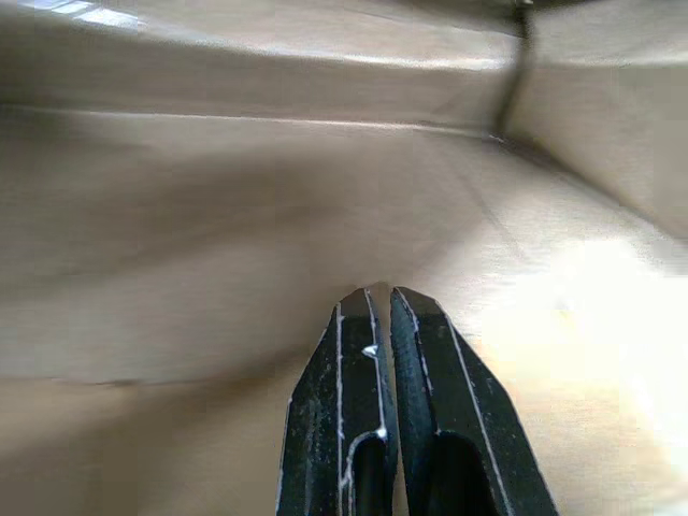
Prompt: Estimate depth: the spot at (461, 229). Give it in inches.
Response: 5.3 in

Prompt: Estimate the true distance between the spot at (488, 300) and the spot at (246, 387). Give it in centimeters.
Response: 7.1 cm

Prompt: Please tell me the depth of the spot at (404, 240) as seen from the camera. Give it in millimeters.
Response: 120 mm

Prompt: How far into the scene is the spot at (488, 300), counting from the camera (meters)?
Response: 0.118 m

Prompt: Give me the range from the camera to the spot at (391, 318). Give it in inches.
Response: 3.5 in

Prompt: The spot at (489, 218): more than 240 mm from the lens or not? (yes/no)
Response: no

